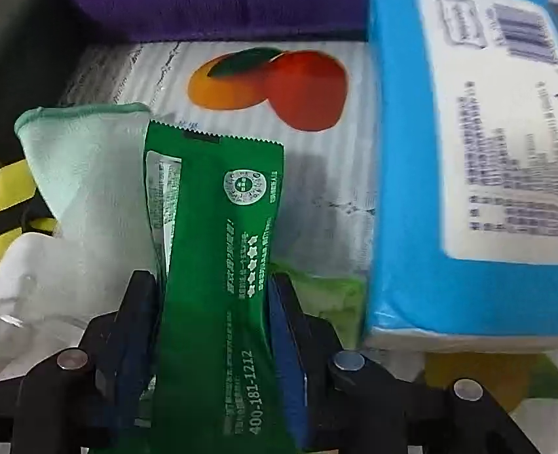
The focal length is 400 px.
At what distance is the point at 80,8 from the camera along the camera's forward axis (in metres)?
0.19

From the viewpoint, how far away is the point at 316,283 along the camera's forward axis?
5.29 inches

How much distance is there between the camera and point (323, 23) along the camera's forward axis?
0.19 metres

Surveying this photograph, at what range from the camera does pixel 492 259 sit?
0.324 ft

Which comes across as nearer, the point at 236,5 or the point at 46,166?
the point at 46,166

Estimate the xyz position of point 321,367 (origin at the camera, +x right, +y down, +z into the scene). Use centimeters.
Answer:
(1.0, 3.0, 8.2)

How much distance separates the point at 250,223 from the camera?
0.426 feet

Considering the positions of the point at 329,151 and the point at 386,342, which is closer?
the point at 386,342

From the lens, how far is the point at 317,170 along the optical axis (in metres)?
0.18

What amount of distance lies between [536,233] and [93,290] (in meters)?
0.13

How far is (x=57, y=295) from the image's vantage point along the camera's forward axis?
0.356 ft

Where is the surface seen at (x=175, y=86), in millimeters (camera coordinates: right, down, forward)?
(-55, -76, 205)

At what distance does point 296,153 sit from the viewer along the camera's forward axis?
18.3cm

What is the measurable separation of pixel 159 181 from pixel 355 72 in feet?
0.40

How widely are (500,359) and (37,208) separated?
0.661ft

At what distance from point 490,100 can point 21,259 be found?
161 millimetres

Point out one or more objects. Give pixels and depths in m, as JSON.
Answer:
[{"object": "green packet", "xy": [223, 306], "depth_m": 0.111}]
